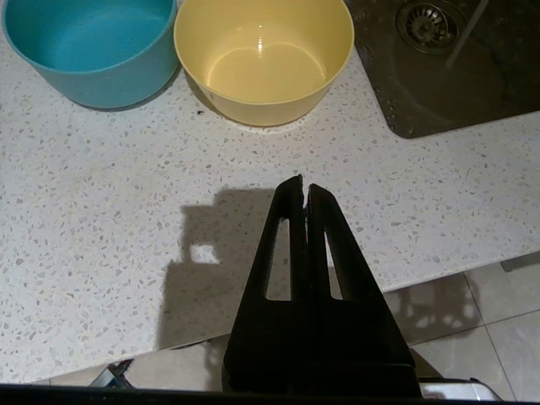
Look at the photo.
When you look at this picture and think about how far things are from the camera, which would you say is nearer, the surface at x=536, y=290 or the surface at x=68, y=288?
surface at x=68, y=288
Quick one: depth of the yellow bowl at x=265, y=61, in metres? Number only.
0.301
Who's farther from the camera here, the surface at x=536, y=375 or the surface at x=165, y=215?
surface at x=536, y=375
Is the surface at x=168, y=197 nearer to the camera than the surface at x=485, y=319, or the other way round?
surface at x=168, y=197
How far is the yellow bowl at x=265, y=61 from the surface at x=536, y=375, in metres? Number only.
1.197
